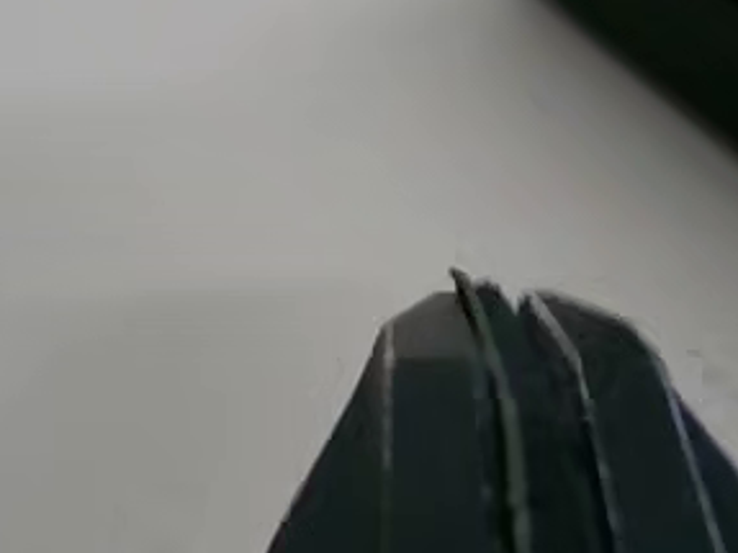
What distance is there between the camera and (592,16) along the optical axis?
195 mm

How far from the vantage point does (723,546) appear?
0.194ft

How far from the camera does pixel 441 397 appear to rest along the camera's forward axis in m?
0.068

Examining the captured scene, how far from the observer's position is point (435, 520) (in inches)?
2.36

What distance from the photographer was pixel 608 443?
0.064m

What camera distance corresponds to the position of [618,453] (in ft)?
0.209

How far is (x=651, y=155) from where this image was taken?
177 millimetres

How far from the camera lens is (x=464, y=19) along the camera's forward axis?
0.193 meters
